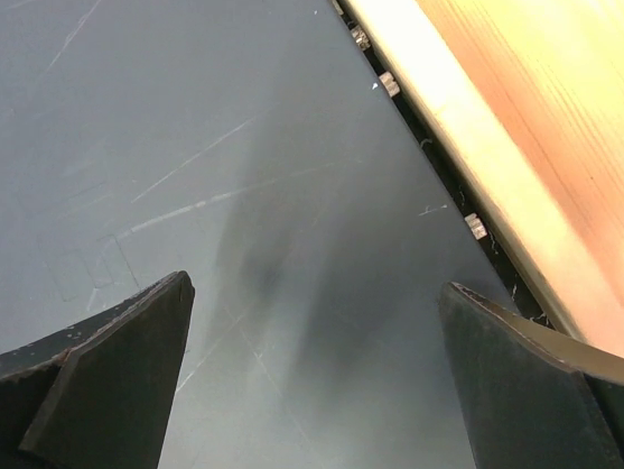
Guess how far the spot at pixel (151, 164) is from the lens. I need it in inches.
7.3 inches
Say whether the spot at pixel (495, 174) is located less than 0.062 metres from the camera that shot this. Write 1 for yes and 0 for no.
0
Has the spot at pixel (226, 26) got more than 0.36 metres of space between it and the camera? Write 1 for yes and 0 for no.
0
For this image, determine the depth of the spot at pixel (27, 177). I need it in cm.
20.2 centimetres
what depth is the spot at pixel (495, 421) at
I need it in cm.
10.1 centimetres
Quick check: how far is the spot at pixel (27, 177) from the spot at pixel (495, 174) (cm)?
20.1 centimetres
